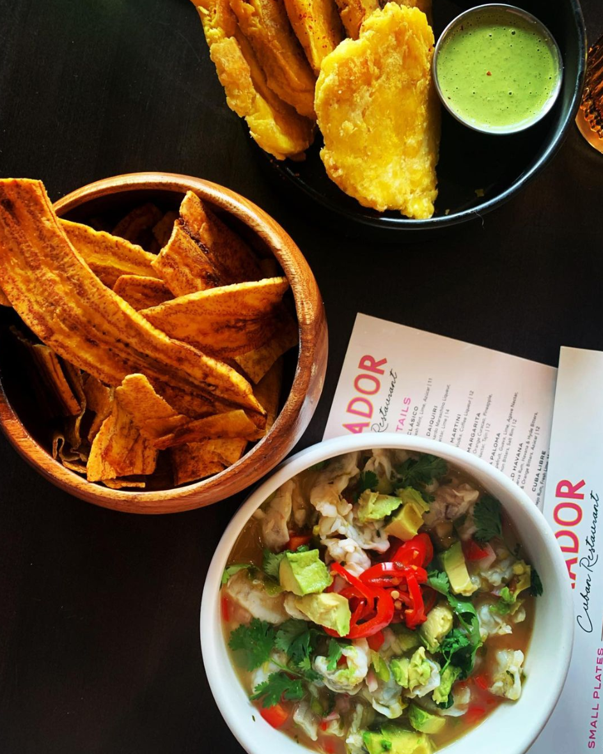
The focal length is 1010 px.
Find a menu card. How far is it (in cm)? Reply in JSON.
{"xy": [447, 397], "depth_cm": 54.9}
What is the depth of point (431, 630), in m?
0.525
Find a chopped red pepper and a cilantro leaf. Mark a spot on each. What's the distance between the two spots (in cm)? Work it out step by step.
Chopped red pepper: at (365, 607), depth ~ 52.4 cm
Cilantro leaf: at (277, 689), depth ~ 52.3 cm
Difference in the image plane ~ 6.2 cm
Depth difference = 52.4 - 52.3 = 0.1 cm
Distance = sqrt(difference in the image plane**2 + depth difference**2) = sqrt(6.2**2 + 0.1**2) = 6.2 cm
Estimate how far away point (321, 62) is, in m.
0.465
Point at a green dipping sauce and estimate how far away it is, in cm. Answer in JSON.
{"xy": [497, 70], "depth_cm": 50.2}
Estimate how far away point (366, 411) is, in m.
0.545
